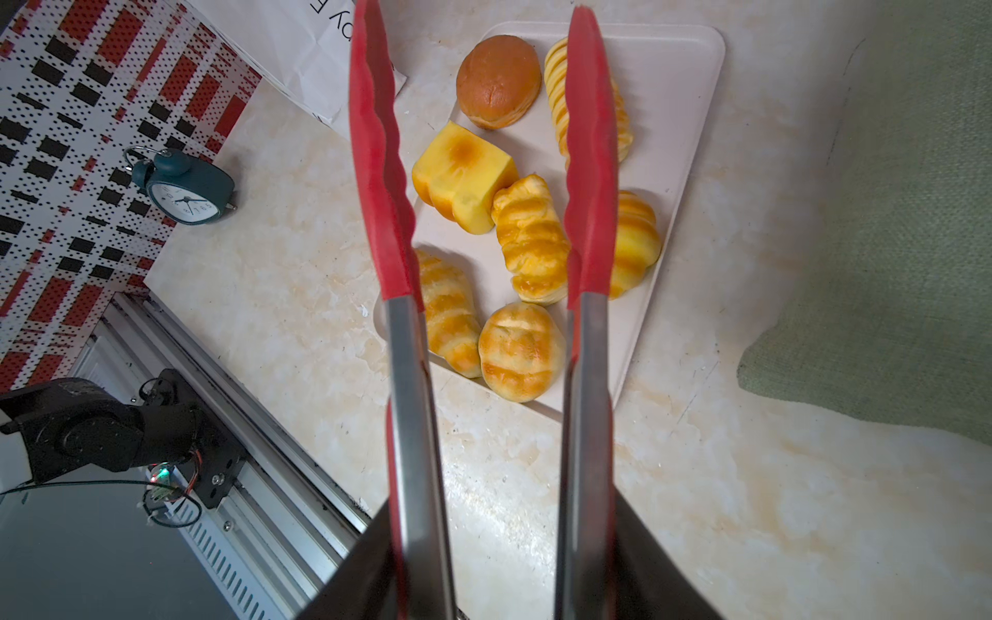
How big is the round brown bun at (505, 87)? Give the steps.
Real size ≈ 8.5 cm
Opposite edges: (469, 53), (528, 108)
Size in pixels = sqrt((528 - 469)^2 + (108 - 53)^2) = 81 px
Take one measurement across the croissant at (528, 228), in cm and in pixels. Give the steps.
Real size ≈ 11.3 cm
Opposite edges: (514, 183), (553, 302)
Size in pixels = sqrt((553 - 514)^2 + (302 - 183)^2) = 125 px
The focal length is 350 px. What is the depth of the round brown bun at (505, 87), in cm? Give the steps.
Distance = focal length * real size / size in pixels = 350 * 8.5 / 81 = 36.7 cm
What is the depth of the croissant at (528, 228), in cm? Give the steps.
Distance = focal length * real size / size in pixels = 350 * 11.3 / 125 = 31.6 cm
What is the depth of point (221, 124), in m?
0.60
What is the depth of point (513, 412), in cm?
32.5
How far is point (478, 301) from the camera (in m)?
0.36
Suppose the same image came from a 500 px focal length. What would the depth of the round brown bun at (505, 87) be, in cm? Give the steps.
Distance = focal length * real size / size in pixels = 500 * 8.5 / 81 = 52.5 cm
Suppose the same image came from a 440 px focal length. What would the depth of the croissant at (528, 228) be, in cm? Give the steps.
Distance = focal length * real size / size in pixels = 440 * 11.3 / 125 = 39.8 cm
